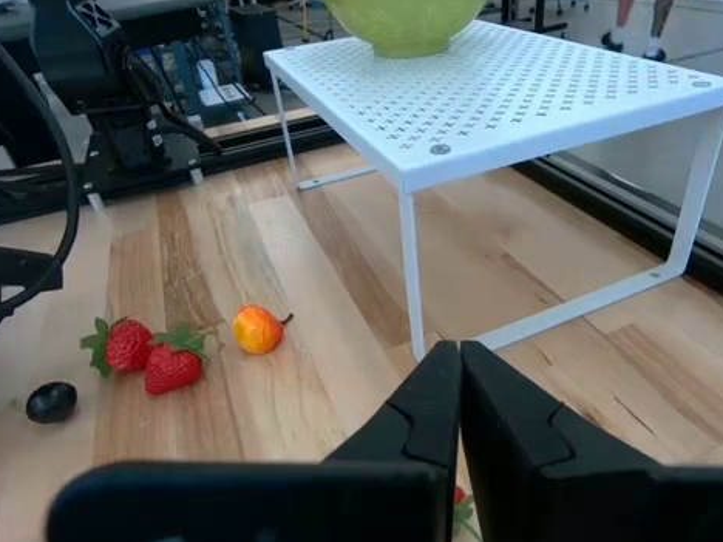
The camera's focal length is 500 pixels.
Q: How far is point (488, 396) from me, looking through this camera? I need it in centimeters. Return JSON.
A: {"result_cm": 7.6}
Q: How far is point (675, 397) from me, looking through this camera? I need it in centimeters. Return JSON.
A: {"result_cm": 26.4}
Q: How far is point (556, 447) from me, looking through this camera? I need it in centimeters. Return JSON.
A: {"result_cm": 5.9}
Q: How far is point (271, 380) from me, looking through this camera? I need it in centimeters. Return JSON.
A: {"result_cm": 32.2}
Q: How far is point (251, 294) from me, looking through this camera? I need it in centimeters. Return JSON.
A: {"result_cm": 40.2}
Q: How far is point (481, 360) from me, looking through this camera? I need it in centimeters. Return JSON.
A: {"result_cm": 9.1}
